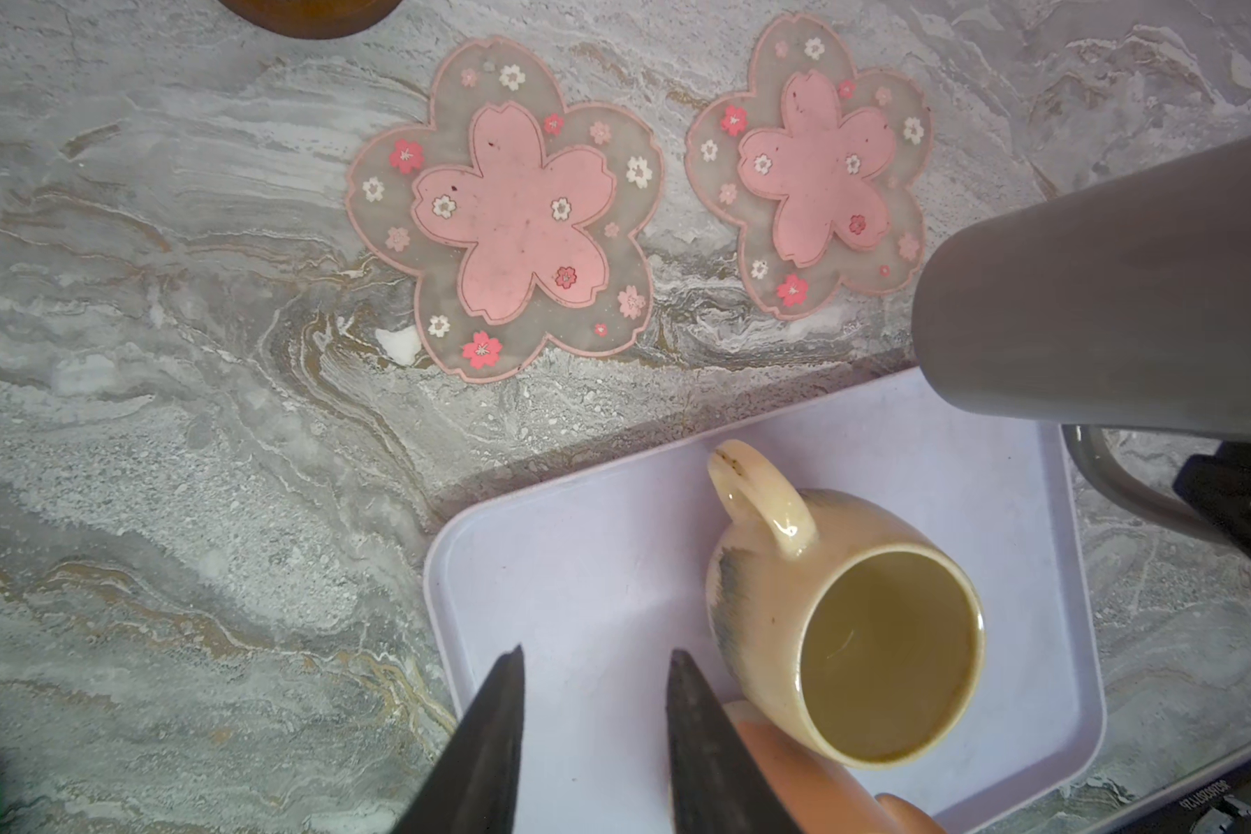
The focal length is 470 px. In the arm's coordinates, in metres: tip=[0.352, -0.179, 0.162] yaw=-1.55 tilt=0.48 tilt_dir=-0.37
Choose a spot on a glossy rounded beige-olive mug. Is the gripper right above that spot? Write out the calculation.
Glossy rounded beige-olive mug: pixel (867, 633)
Where the gripper would land: (533, 507)
Error right in the image ≈ 0.156 m
Error up in the image ≈ -0.054 m
Image right, in the arm's axes = (cos(yaw), sin(yaw)) = (cos(-1.55), sin(-1.55)) = (0.021, -1.000)
Image up, in the arm's axes = (-sin(yaw), cos(yaw)) = (1.000, 0.021)
Move = error right × image right + error up × image up = 0.156 × (0.021, -1.000) + (-0.054) × (1.000, 0.021) = (-0.051, -0.157) m
Goal = tip + move = (0.352, -0.179) + (-0.051, -0.157) = (0.301, -0.336) m
Length of the move = √((-0.051)² + (-0.157)²) = 0.165 m
Lined up (within 0.02 m)? 0.165 ≥ 0.02, so no
